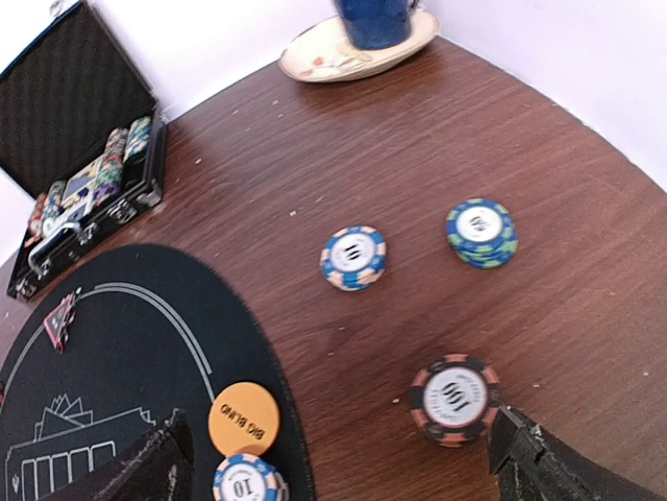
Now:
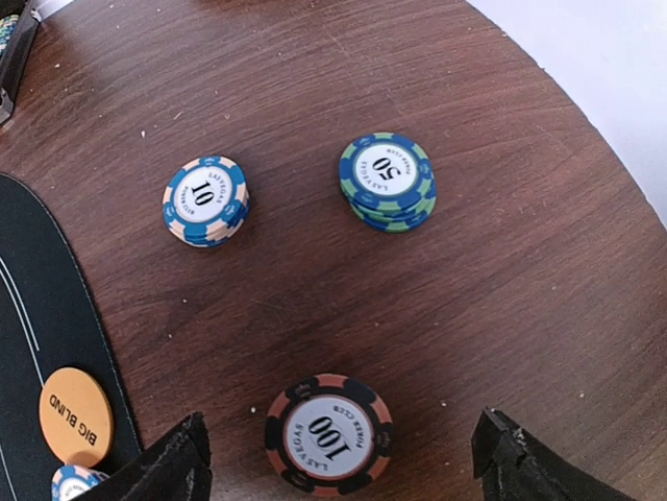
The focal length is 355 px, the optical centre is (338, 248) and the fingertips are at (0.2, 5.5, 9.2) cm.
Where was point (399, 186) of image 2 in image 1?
[490, 234]
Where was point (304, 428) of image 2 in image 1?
[438, 392]
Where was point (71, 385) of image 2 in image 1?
[242, 395]
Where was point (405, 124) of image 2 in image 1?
[489, 191]
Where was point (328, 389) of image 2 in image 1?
[454, 363]
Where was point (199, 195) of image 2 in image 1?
[350, 253]
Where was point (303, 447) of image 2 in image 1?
[437, 405]
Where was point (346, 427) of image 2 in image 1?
[467, 388]
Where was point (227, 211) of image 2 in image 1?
[373, 262]
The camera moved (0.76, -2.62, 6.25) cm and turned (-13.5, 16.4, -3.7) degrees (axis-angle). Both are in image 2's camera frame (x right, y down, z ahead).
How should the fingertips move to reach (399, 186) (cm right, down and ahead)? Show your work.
In image 1: (490, 234)
Lens distortion: too large to triangulate
Depth ≈ 14.4 cm
Right of the camera = (x - centre x) * depth / focal length = (399 - 338) * 14.4 / 355 = 2.5 cm
Down from the camera = (y - centre y) * depth / focal length = (186 - 248) * 14.4 / 355 = -2.5 cm
From the fingertips = (right, down, depth) - fingertips = (2.5, -2.5, 14.4) - (0.2, 5.5, 9.2) = (2.3, -8.0, 5.2) cm
Between the fingers? no
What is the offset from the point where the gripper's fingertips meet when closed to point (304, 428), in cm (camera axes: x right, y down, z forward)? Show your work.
In image 1: (438, 392)
Lens distortion: noticeable, but triangulation still works here
Without the rotation = (438, 392) rotated by (13.5, -16.4, 3.7) degrees = (325, 300)
Shift in y = 300 - 428 = -128 px
Pixels from centre = 300 - 248 = 52 px
Depth = (focal length * move down - pixels from centre * move ahead) / shift = (355 * (-2.62) - 52 * 6.25) / (-128) = (-930.1 - 325) / (-128) = -1255.1 / (-128) = 9.8 cm
Right of the camera ≈ -1.0 cm
Down from the camera ≈ 5.5 cm
From the fingertips = (right, down, depth) - fingertips = (-1.0, 5.5, 9.8) - (0.2, 5.5, 9.2) = (-1.2, 0.0, 0.6) cm
Between the fingers? maybe
